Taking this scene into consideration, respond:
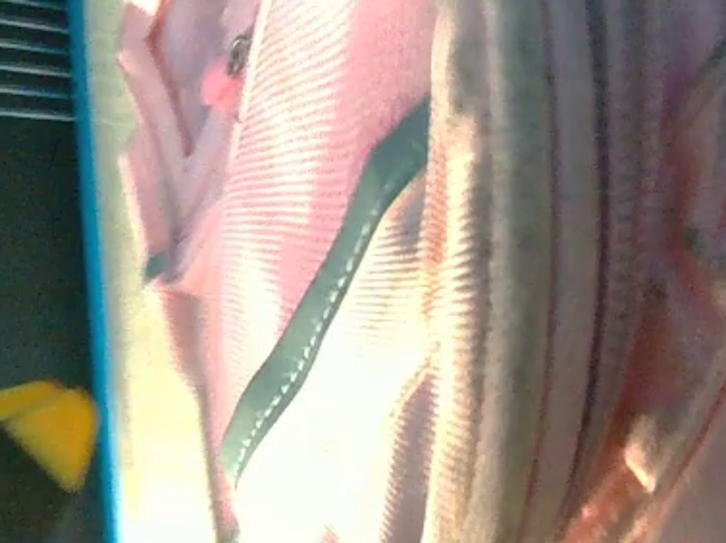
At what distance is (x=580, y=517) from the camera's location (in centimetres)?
9.4

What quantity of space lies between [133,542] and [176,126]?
0.419 m

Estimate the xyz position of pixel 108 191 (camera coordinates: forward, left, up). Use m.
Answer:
(0.607, 0.197, 0.061)

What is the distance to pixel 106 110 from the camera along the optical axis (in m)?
0.598

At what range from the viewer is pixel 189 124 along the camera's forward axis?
0.315 m

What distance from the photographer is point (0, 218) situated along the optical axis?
2.159 ft

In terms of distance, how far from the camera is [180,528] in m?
0.522

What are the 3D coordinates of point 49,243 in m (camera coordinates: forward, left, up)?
(0.680, 0.275, 0.023)

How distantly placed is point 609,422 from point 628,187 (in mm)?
29

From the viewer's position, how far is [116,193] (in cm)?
58.7

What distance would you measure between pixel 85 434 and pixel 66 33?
50.3cm

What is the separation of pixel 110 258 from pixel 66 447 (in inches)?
14.25

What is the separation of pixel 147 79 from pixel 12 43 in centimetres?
38.7

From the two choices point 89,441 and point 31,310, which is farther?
point 31,310

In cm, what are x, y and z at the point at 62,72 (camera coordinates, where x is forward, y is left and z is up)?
(68.4, 25.9, 17.0)

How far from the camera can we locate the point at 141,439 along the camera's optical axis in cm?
57.8

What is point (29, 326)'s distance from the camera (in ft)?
2.201

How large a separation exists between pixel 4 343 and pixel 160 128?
409 mm

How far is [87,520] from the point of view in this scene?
682mm
